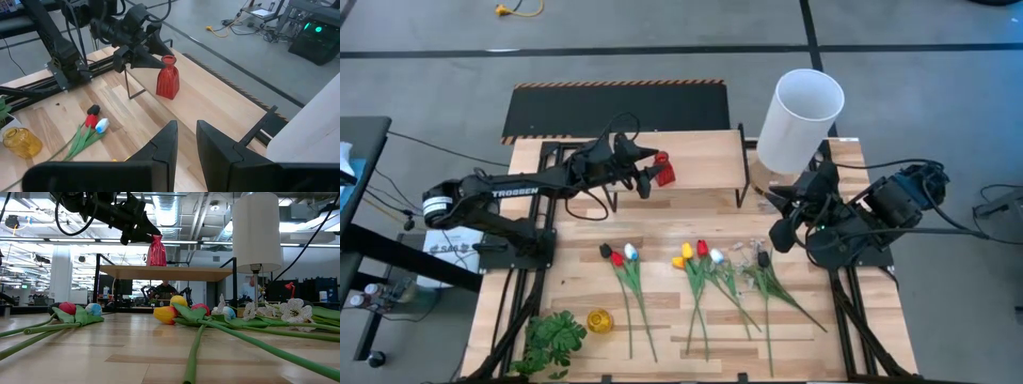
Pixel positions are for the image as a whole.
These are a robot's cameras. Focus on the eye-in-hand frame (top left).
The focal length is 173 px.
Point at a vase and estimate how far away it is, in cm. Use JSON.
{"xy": [167, 80], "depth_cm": 43.6}
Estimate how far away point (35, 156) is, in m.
0.50
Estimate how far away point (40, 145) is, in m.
0.52
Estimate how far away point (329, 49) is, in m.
2.12
